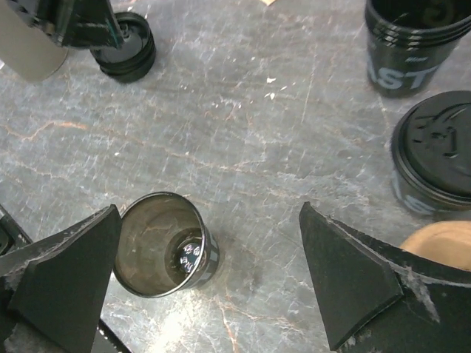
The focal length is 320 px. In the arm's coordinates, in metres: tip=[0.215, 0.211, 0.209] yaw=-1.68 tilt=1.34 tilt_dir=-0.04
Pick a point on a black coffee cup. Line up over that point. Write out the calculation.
Black coffee cup: pixel (459, 142)
Spot straight below the gripper: (269, 273)
Gap right in the picture ≈ 0.152 m
Gap up in the picture ≈ 0.066 m
Picture right, in the arm's axes = (cos(yaw), sin(yaw)) = (cos(-1.68), sin(-1.68)) = (-0.109, -0.994)
Picture up, in the arm's axes = (-sin(yaw), cos(yaw)) = (0.994, -0.109)
Move = gap right · picture right + gap up · picture up = 0.152 · (-0.109, -0.994) + 0.066 · (0.994, -0.109) = (0.049, -0.158) m
New position = tip + move = (0.215, 0.211) + (0.049, -0.158) = (0.264, 0.053) m
Distance to move = √(0.049² + (-0.158)²) = 0.165 m
Lined up before moving (within 0.02 m)? 0.165 ≥ 0.02, so no
